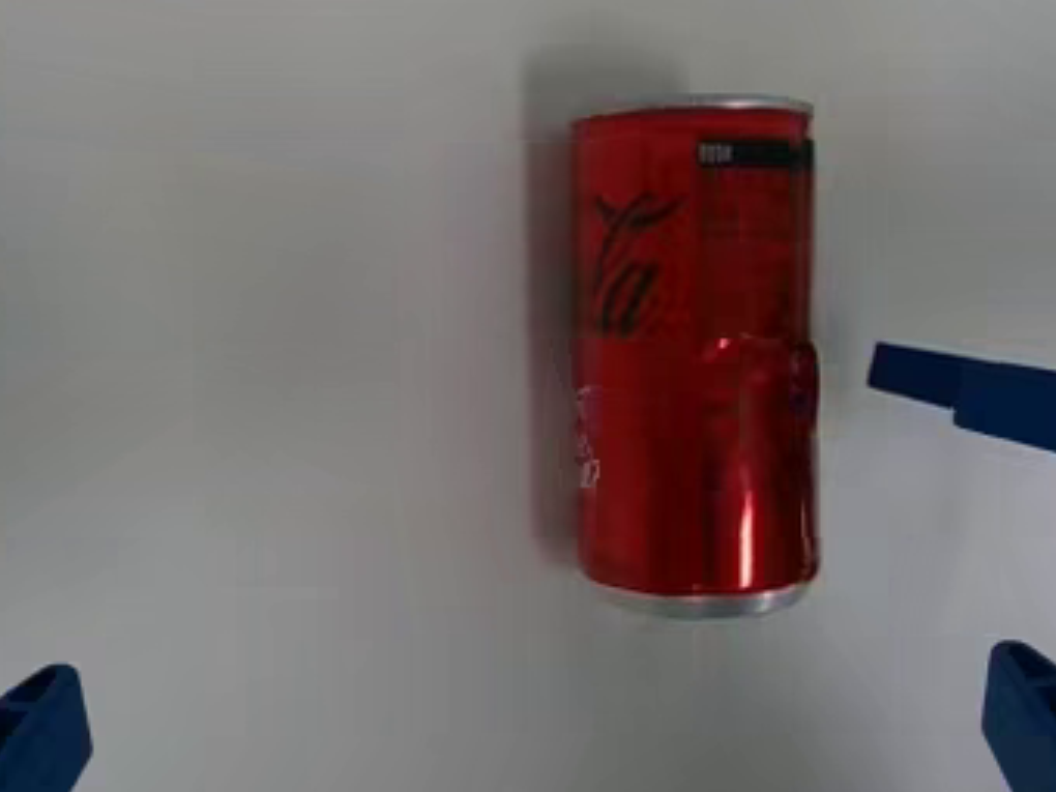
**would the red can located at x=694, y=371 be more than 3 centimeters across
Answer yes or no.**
yes

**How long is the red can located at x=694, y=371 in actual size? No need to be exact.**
10 centimeters

